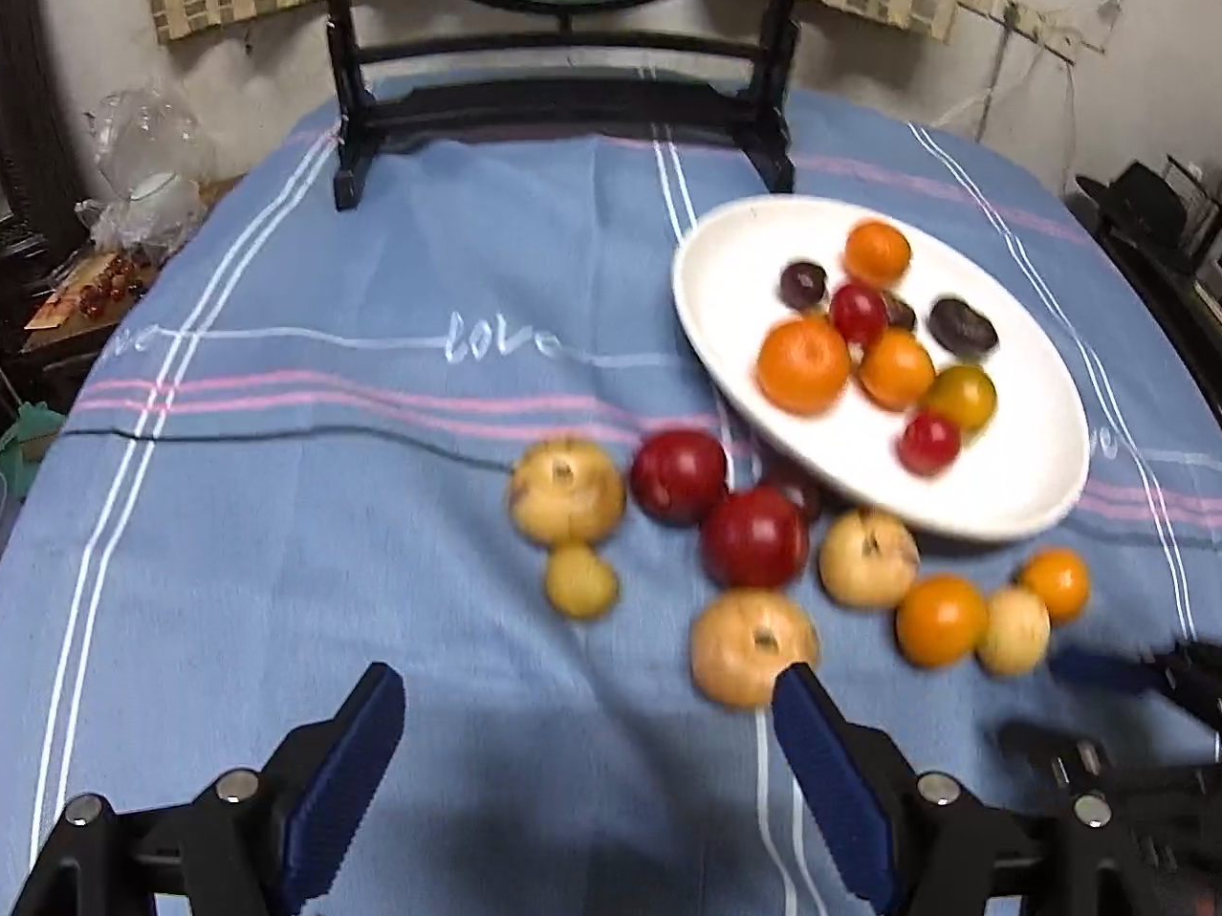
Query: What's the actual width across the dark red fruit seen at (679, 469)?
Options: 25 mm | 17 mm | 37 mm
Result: 37 mm
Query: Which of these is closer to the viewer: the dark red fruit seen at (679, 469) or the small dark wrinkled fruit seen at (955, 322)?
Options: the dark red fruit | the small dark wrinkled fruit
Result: the dark red fruit
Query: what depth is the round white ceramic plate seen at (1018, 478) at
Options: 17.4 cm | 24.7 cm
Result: 24.7 cm
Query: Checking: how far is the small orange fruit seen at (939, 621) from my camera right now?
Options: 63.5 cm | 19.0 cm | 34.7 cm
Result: 19.0 cm
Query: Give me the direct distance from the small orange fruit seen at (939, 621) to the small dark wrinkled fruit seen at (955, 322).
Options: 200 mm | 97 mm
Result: 200 mm
